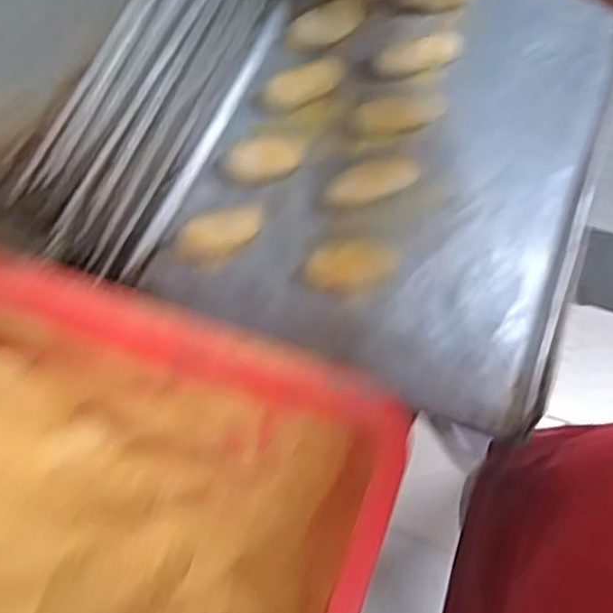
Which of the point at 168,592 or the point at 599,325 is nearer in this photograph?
the point at 168,592

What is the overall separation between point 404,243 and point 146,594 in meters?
0.32

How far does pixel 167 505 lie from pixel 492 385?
0.25 meters

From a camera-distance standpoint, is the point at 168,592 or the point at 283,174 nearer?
the point at 168,592

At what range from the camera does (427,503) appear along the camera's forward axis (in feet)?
4.37

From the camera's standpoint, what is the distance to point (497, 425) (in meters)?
0.52

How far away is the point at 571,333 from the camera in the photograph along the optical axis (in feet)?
4.77

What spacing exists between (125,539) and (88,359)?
13.5cm

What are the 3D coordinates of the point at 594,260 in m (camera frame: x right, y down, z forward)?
(0.641, -0.103, 1.586)

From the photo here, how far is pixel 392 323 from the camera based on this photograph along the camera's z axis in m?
0.55

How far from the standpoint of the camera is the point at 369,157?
608mm

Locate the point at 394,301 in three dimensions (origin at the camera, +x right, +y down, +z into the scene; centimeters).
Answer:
(6.8, -0.4, 55.8)

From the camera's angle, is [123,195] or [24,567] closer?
[24,567]

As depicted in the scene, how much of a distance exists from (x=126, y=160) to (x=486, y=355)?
0.31 m

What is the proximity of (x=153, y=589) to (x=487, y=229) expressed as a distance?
1.227ft

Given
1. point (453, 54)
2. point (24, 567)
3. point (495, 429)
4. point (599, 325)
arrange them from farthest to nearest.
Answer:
point (599, 325)
point (453, 54)
point (495, 429)
point (24, 567)

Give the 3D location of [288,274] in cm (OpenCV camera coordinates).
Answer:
(-1.4, -2.5, 56.2)

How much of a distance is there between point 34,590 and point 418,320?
1.061 ft

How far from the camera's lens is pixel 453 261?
0.58 meters

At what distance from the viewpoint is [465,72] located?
0.65 metres

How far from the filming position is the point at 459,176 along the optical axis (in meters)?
0.61

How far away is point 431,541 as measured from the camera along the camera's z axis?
1.31 m

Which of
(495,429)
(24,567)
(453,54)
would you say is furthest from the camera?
(453,54)
